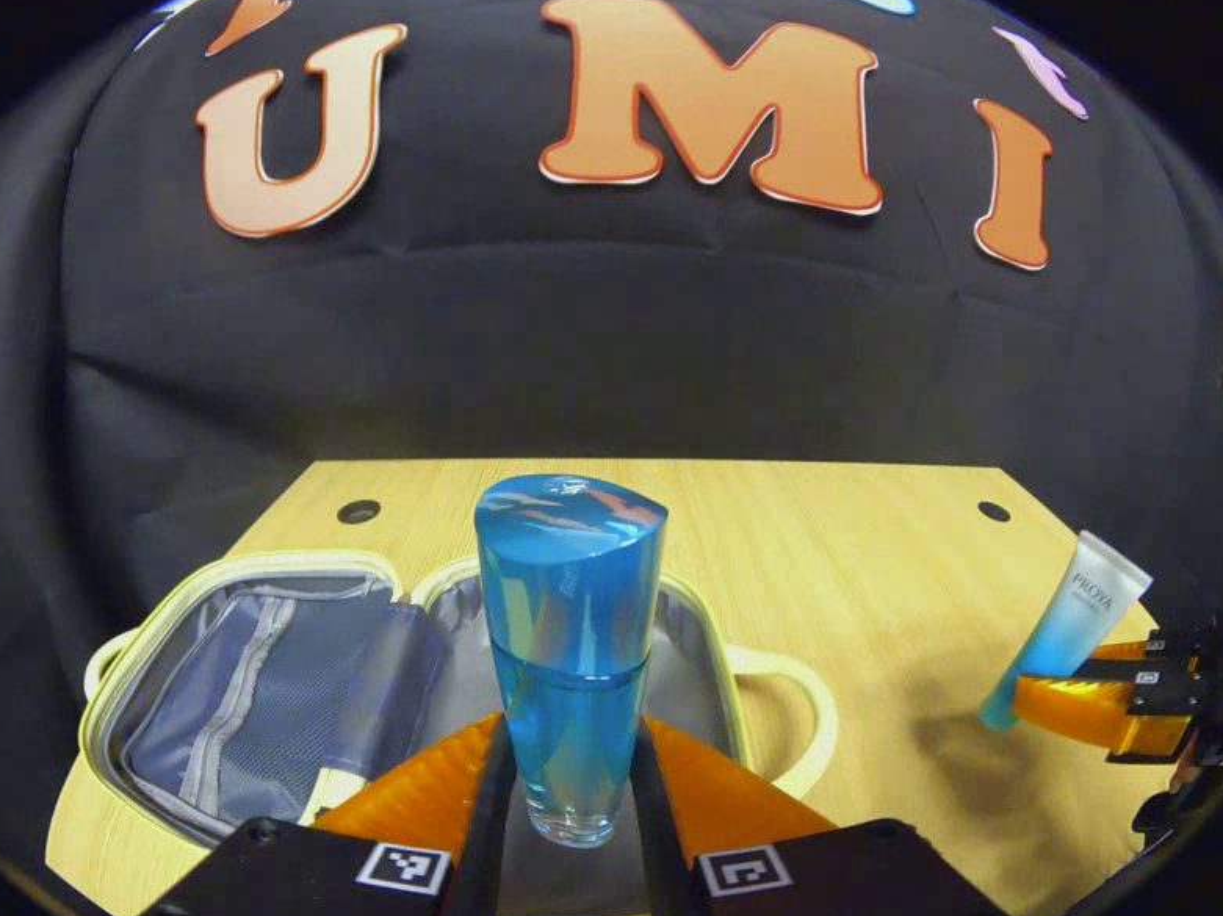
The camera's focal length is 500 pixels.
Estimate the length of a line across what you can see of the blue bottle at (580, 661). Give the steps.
Real size ≈ 3.3 cm
Opposite edges: (492, 651), (645, 669)
Size in the image = √((645 − 492)² + (669 − 651)²) = 154 px
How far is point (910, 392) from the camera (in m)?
0.60
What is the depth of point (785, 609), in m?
0.45
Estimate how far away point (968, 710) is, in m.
0.31
